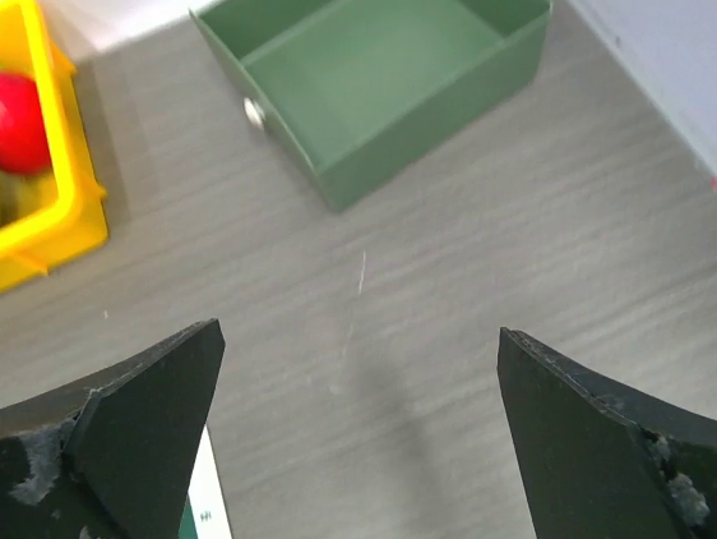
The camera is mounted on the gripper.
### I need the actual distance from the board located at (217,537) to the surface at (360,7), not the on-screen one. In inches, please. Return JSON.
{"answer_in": 16.5}

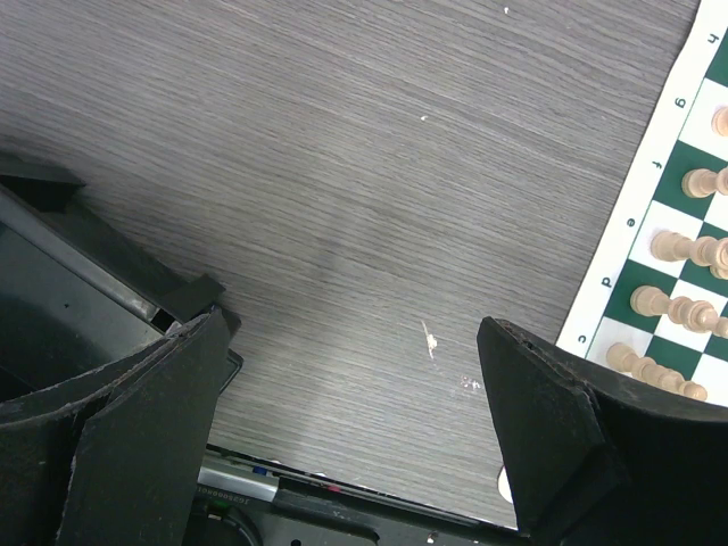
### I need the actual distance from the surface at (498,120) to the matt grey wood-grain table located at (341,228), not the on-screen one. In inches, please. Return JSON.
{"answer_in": 4.2}

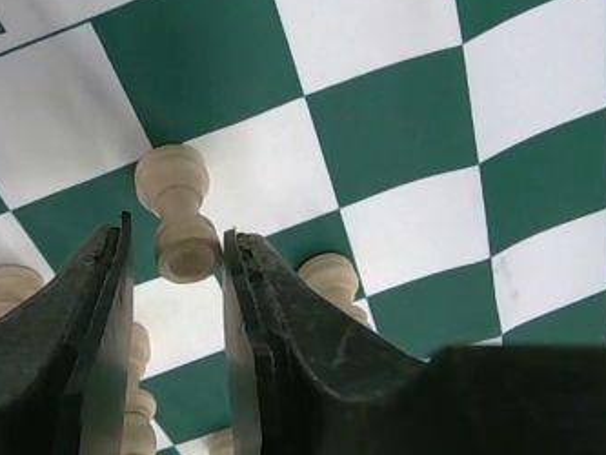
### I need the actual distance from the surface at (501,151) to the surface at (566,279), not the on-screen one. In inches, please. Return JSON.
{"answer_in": 2.5}

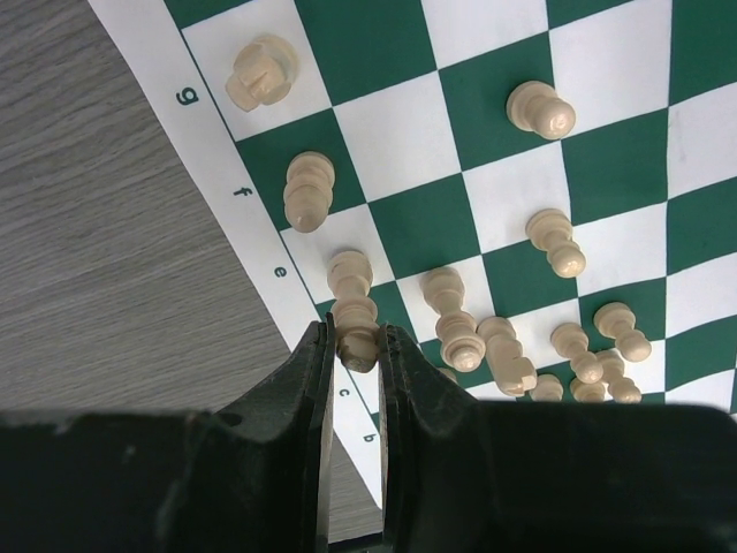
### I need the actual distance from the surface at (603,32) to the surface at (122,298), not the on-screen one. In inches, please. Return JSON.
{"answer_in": 8.1}

